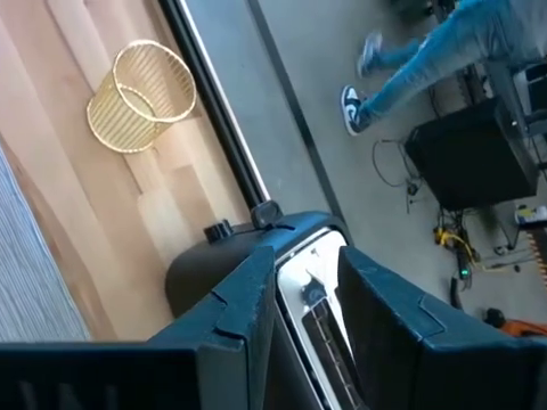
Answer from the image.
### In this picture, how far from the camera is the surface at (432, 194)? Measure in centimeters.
Around 246.9 centimeters.

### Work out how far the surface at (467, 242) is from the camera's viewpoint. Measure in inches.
It's 103.2 inches away.

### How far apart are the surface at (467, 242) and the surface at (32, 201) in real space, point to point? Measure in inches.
It comes to 110.2 inches.

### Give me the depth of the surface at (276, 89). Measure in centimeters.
Depth: 176.6 centimeters.

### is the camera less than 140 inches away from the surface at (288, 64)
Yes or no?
yes

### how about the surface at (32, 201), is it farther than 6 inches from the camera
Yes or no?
yes

